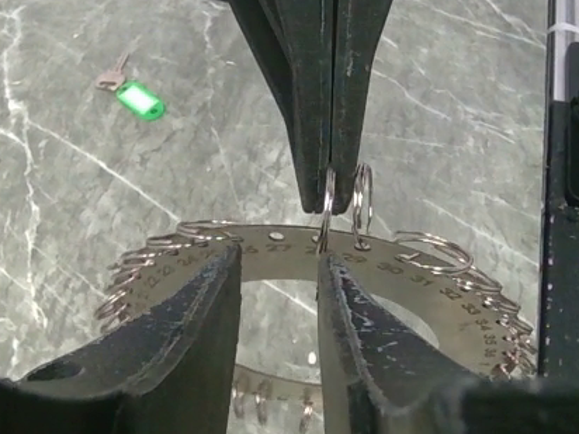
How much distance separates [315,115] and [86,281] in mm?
305

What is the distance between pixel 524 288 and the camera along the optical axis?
1.334 ft

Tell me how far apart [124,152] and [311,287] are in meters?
0.189

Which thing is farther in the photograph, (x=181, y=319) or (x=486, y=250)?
(x=486, y=250)

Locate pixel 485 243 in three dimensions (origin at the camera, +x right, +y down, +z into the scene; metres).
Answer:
(0.139, 0.019, 0.429)

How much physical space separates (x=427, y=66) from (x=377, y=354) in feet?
1.647

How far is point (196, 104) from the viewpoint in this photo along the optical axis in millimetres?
513

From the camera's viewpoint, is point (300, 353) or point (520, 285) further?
point (520, 285)

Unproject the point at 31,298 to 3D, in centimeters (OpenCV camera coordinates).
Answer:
(-16.8, 5.3, 40.0)

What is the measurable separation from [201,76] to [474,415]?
0.528 metres

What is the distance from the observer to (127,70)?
1.770 ft

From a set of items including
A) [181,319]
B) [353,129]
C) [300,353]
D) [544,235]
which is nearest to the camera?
[181,319]

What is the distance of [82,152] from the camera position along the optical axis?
1.571ft

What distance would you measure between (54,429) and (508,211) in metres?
0.440

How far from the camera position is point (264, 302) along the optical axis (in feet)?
1.313

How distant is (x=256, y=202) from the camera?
450 millimetres

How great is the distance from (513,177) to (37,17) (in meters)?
0.467

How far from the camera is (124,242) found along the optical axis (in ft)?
1.405

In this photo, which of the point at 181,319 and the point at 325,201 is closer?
the point at 181,319

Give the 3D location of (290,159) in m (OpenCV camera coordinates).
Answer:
(0.001, -0.046, 0.477)

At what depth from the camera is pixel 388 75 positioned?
1.769 ft

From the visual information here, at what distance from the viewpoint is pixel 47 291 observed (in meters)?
0.404

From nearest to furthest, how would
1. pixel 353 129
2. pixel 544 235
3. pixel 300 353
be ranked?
pixel 353 129 → pixel 300 353 → pixel 544 235
